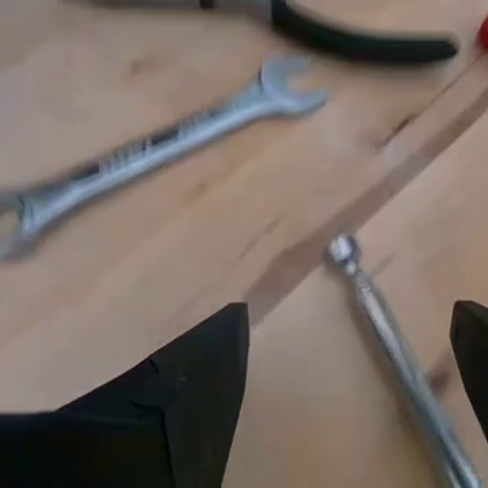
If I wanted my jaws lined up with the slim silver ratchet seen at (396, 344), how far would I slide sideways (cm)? 1.4 centimetres to the right.
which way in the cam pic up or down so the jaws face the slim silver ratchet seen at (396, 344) Down.
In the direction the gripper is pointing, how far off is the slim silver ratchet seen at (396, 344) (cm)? 1.3 centimetres.
